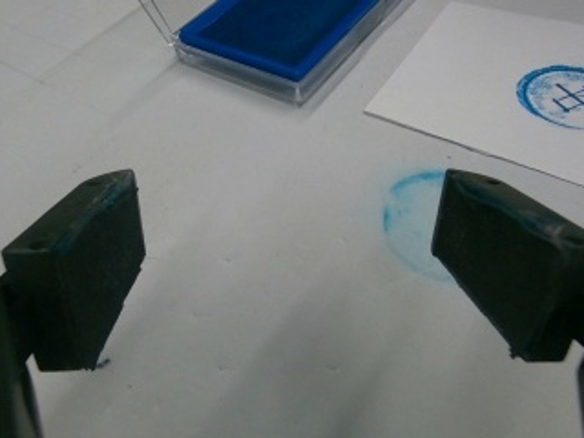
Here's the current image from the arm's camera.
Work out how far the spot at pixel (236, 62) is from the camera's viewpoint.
8.0 in
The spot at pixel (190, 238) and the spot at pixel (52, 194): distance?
3.1 in
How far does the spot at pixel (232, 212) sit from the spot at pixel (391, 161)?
2.8 in
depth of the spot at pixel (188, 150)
7.4 in
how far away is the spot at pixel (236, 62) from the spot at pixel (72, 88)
4.1 in
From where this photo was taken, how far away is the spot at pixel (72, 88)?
8.9 in
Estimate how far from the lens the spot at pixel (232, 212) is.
6.5 in
